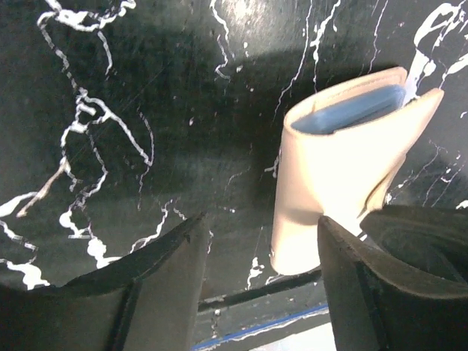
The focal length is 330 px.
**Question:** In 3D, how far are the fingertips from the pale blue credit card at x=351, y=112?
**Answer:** 64 millimeters.

